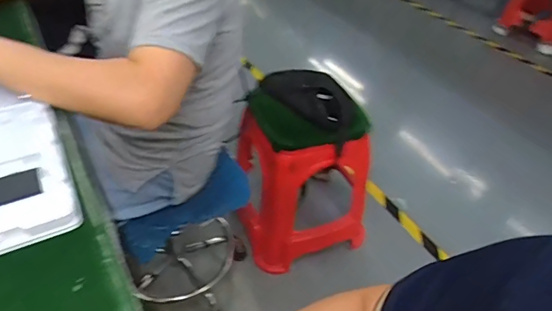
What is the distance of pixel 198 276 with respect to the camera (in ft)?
3.781

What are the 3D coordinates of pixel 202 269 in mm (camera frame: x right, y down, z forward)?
(-202, 312, 1171)

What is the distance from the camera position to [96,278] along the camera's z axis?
1.224 ft

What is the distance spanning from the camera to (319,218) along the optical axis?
141.3 centimetres

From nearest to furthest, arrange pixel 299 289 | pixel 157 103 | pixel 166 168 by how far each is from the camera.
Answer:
pixel 157 103 → pixel 166 168 → pixel 299 289

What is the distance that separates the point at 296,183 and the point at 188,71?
1.796 feet

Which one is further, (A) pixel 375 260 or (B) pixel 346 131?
(A) pixel 375 260

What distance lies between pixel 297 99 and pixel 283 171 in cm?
17.9

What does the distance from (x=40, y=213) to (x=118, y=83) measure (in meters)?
0.204

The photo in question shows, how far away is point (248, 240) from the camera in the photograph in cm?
128.3

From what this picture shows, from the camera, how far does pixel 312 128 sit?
1.006 metres

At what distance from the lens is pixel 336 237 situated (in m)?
1.243

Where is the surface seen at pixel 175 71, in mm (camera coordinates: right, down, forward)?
(-131, -110, 562)

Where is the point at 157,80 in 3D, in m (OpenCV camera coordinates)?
(-0.153, -0.097, 0.553)

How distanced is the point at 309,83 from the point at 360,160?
249mm

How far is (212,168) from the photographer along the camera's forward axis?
88.9 cm

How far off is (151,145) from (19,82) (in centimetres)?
28.7

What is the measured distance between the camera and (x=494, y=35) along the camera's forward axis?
6.310 ft

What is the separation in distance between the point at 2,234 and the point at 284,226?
2.766 ft

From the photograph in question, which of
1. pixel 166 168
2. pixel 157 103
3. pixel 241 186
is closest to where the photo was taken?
pixel 157 103

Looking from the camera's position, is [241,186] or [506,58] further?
[506,58]

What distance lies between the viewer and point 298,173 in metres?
1.038

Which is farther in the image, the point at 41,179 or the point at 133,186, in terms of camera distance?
the point at 133,186
